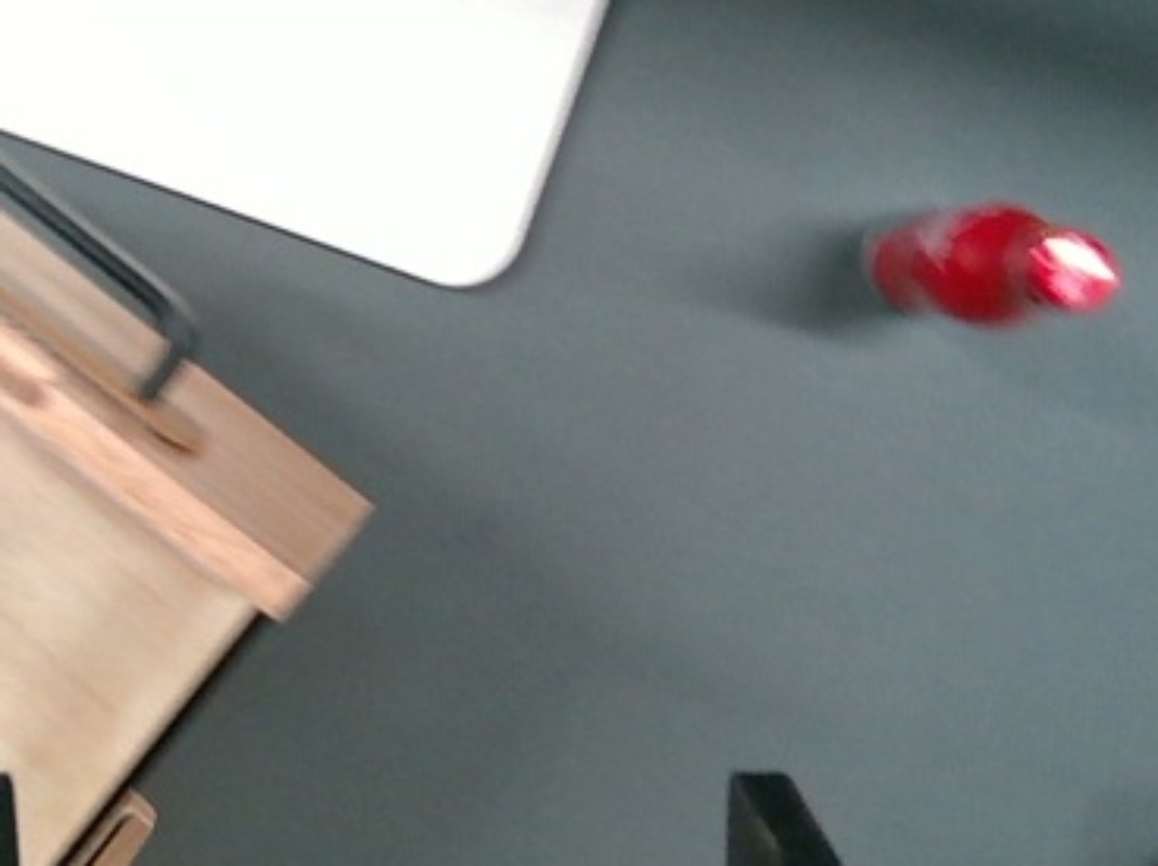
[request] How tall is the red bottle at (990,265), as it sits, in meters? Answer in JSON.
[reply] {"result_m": 0.191}
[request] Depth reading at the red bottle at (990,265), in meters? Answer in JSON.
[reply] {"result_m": 0.463}
